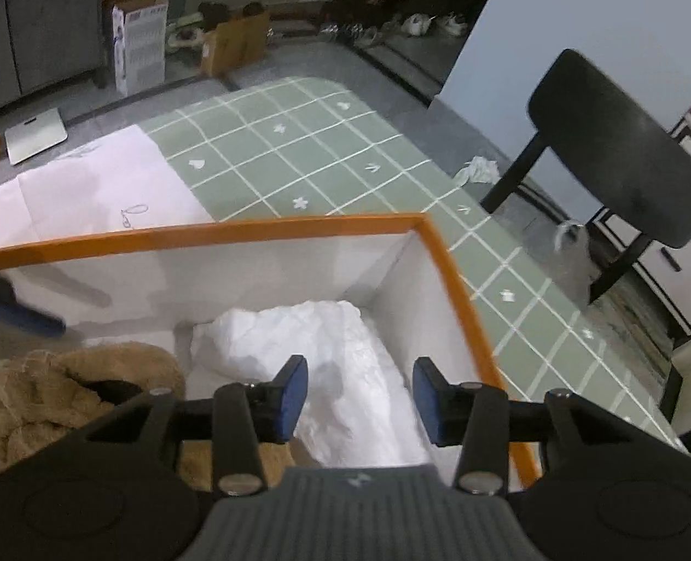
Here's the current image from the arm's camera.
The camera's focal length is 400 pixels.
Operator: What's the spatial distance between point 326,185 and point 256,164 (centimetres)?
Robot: Approx. 7.0 cm.
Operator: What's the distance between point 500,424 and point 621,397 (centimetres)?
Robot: Approx. 37.1 cm.
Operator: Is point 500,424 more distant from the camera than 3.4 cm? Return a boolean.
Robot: True
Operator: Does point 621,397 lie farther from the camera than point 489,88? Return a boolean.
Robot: False
